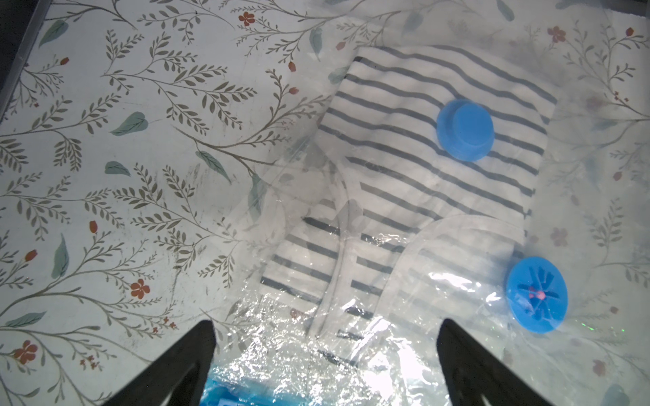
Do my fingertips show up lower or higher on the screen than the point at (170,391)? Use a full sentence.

In the picture, the fingertips appear higher than the point at (170,391).

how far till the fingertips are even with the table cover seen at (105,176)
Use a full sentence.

Along the gripper's pointing direction, the table cover lies ahead of the fingertips by 4.9 in.

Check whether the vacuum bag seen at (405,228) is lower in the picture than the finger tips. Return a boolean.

False.

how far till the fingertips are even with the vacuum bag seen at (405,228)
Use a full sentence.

Along the gripper's pointing direction, the vacuum bag lies ahead of the fingertips by 4.1 in.

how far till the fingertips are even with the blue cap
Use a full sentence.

Along the gripper's pointing direction, the blue cap lies ahead of the fingertips by 5.6 in.

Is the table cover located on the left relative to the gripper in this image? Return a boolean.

true

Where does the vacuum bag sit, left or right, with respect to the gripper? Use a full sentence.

From the hand's current position, the vacuum bag is to the right.

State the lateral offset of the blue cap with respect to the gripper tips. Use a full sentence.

The TCP must translate sideways to align with the blue cap, by 4.9 in to the right.

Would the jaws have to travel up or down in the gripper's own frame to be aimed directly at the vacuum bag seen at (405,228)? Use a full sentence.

To aim directly at the vacuum bag seen at (405,228), the end effector must shift, in its own frame, down.

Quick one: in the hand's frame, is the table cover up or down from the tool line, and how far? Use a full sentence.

In the tool frame, the up-or-down offset from the tool line to the table cover is 0.7 in up.

